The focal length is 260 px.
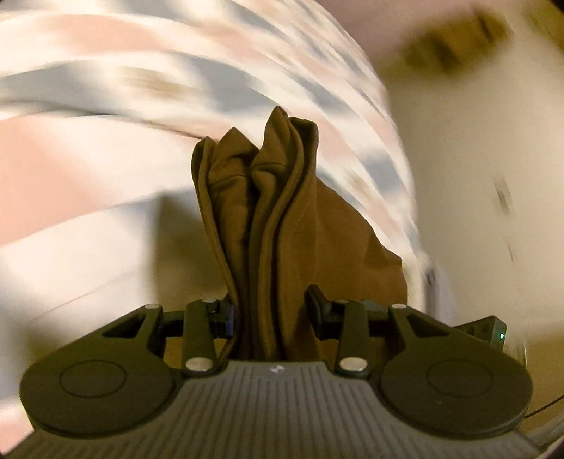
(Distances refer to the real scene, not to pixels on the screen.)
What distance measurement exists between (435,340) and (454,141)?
1.90 m

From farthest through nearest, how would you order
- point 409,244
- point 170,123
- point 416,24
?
point 416,24 → point 409,244 → point 170,123

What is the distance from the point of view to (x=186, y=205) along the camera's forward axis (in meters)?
0.26

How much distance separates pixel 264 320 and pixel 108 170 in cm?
20.4

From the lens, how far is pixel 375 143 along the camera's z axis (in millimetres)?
642

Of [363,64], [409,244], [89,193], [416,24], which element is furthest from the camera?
[416,24]

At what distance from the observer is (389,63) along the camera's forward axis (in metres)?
1.62

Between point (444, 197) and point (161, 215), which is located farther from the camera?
point (444, 197)

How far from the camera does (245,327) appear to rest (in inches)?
4.29

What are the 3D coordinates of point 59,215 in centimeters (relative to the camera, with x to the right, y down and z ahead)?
(-17.9, -0.8, 16.0)

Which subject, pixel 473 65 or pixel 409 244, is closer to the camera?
pixel 409 244

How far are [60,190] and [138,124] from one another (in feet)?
0.39

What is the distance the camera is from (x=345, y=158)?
57.0 centimetres

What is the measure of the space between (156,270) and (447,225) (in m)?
1.70

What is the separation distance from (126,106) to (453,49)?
6.040 ft

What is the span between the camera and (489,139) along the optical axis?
4.052 feet

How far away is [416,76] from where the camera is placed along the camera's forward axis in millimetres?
1683

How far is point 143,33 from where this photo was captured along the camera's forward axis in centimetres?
26.4

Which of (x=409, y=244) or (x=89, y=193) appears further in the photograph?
(x=409, y=244)

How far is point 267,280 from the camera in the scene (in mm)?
114

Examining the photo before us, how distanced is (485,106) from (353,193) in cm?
163.4

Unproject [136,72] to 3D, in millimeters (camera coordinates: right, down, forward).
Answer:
(-175, -189, 251)

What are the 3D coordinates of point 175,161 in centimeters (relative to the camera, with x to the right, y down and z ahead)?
(-11.2, -6.9, 26.7)
